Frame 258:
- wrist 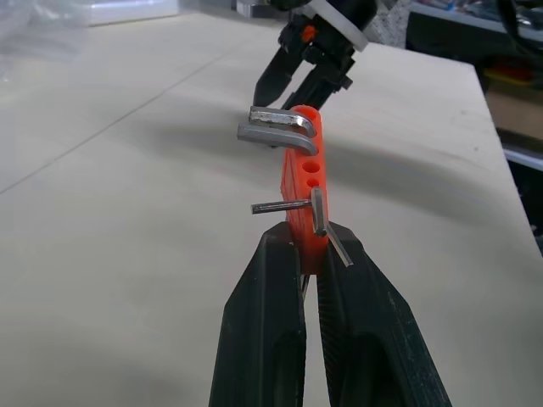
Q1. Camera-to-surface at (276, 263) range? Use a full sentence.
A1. The distance from the camera to the surface at (276, 263) is 7.2 cm.

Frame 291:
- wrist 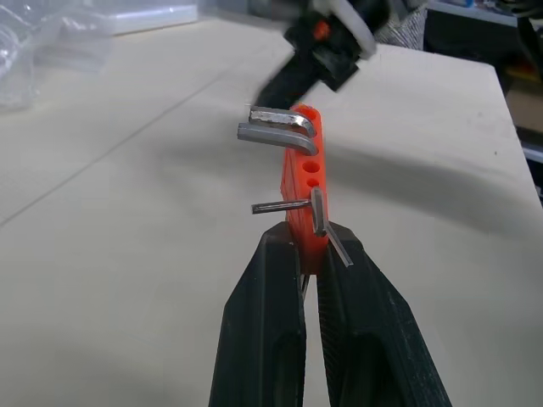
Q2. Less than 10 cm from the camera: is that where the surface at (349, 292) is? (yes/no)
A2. Yes.

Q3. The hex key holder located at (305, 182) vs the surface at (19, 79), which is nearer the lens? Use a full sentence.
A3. Comparing how far the hex key holder located at (305, 182) and the surface at (19, 79) are from the camera, the nearer is the hex key holder located at (305, 182).

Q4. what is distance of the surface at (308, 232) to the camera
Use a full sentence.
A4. Looking through the camera, the surface at (308, 232) is about 7.9 cm away.

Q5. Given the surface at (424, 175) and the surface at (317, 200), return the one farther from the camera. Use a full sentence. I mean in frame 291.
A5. Measured from the camera, the farther of the surface at (424, 175) and the surface at (317, 200) is the surface at (424, 175).

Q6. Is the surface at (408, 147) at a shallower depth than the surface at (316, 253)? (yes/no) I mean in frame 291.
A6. No.

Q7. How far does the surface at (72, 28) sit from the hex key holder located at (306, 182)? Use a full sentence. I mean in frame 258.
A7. As the crow flies, the hex key holder located at (306, 182) to the surface at (72, 28) is 55.7 cm.

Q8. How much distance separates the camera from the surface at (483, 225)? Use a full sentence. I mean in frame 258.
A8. Seen from the camera, the surface at (483, 225) lies at a depth of 27.6 cm.

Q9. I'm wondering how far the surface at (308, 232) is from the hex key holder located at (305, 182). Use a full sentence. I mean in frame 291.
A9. In the real scene, the hex key holder located at (305, 182) and the surface at (308, 232) are separated by 1.3 cm, point to point.

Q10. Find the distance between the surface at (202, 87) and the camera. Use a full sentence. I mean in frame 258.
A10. Relative to the camera, the surface at (202, 87) sits at a depth of 39.7 cm.

